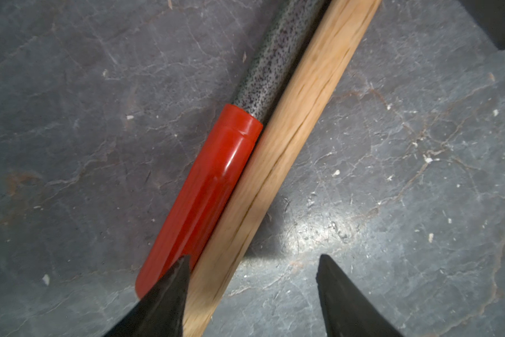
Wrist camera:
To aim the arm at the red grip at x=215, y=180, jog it 0.8 inches left and 1.4 inches up.
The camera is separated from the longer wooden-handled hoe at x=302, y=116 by 4.1 inches.
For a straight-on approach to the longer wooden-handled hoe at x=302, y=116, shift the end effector 1.1 inches right and 2.5 inches up.
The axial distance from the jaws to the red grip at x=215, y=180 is 0.9 inches.
